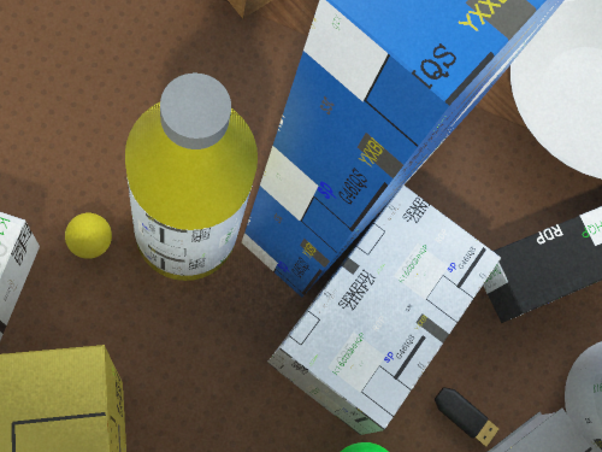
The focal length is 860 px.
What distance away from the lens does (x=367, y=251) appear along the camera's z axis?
50.0 cm

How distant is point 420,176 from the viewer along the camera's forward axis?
0.59 meters

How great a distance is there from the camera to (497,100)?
61.5 cm

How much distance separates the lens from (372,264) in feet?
1.64

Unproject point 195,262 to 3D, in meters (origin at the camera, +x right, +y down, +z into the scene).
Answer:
(-0.061, 0.021, 0.498)

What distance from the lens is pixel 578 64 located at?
2.051ft

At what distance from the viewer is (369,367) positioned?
0.48m

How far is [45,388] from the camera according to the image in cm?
35.7

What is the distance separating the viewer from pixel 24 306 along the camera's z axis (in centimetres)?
52.4

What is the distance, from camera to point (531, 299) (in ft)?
1.76
